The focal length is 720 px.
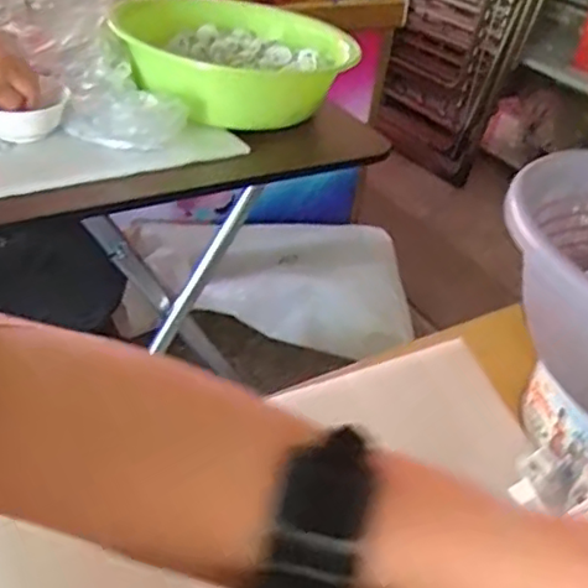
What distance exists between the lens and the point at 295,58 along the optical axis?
1016 mm

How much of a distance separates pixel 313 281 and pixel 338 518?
1324 millimetres

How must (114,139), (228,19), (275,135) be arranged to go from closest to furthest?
(114,139)
(275,135)
(228,19)

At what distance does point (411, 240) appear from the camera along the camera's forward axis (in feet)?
7.590

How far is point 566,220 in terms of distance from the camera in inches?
22.52

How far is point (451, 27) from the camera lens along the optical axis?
2.439 meters

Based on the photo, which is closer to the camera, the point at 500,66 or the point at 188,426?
the point at 188,426

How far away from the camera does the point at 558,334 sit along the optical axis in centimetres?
45.3

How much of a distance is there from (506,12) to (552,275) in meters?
1.967

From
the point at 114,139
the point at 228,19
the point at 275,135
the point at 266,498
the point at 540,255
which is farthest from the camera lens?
the point at 228,19

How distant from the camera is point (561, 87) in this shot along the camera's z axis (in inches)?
88.11

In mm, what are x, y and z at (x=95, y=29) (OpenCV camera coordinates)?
(-252, -337, 902)

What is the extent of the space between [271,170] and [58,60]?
0.310 meters

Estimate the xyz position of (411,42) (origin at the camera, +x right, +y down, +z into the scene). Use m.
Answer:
(0.414, -0.885, 2.460)

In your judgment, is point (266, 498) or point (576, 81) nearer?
point (266, 498)

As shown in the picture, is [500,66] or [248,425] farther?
[500,66]

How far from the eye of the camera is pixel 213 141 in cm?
91.8

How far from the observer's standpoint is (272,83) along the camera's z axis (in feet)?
3.071

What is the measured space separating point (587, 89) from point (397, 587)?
228.3cm

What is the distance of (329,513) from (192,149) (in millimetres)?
704

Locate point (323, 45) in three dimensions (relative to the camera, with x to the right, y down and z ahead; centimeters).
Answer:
(4.6, -38.9, 109.7)

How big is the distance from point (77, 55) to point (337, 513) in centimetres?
80.1

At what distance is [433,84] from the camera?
2.533 m
